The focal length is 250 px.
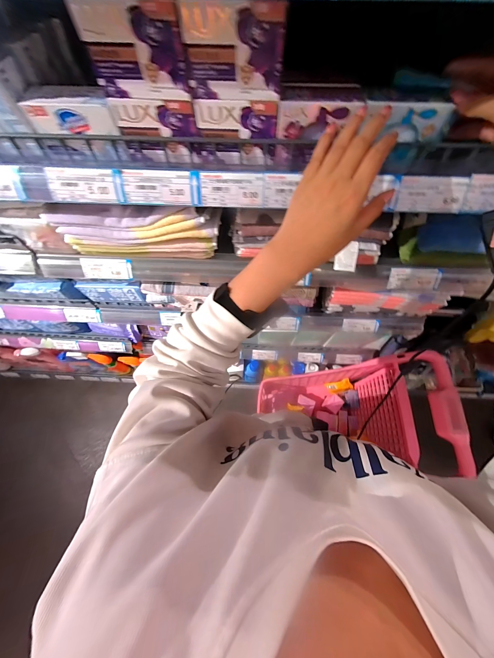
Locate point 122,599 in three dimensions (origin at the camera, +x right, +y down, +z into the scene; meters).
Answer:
(-0.064, 0.140, 0.129)

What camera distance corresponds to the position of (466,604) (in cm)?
13.7

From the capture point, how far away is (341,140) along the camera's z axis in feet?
0.79

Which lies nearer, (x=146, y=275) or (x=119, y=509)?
(x=119, y=509)

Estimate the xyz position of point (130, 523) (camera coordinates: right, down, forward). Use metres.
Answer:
(-0.074, 0.124, 0.159)

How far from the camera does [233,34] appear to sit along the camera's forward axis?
0.22m

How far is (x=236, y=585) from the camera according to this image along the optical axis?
141mm

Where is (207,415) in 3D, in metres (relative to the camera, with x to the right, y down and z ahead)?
(-0.044, 0.096, 0.277)

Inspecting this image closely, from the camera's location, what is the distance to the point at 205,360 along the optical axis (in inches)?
11.26

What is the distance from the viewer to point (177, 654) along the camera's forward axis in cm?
12.2

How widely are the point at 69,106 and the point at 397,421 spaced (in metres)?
0.97

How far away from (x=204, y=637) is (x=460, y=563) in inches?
5.97

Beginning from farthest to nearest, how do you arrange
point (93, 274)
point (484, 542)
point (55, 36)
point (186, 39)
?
1. point (93, 274)
2. point (55, 36)
3. point (186, 39)
4. point (484, 542)

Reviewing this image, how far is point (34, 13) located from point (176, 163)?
0.683 feet

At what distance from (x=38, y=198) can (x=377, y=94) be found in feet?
1.43

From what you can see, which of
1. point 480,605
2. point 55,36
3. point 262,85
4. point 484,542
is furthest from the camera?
point 55,36

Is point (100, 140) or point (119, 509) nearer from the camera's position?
point (119, 509)

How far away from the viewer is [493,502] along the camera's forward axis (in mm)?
204

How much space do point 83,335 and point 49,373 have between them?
58.8 cm

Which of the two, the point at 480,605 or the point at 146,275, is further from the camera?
the point at 146,275

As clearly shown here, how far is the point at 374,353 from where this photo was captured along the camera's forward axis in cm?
92.9

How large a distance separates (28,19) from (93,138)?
0.13m

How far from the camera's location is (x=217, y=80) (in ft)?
0.81
